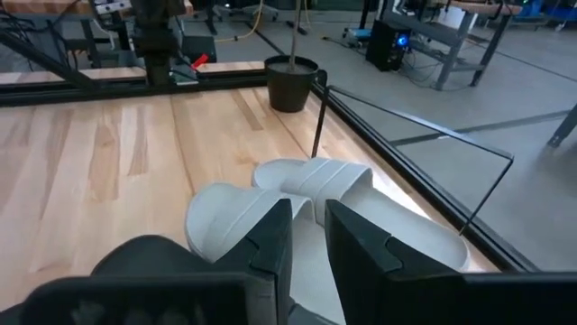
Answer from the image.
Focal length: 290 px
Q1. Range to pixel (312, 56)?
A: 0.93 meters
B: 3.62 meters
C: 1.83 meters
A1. B

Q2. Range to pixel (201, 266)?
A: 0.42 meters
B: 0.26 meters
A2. B

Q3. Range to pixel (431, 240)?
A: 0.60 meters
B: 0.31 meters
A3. B

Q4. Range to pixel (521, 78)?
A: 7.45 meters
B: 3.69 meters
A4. B

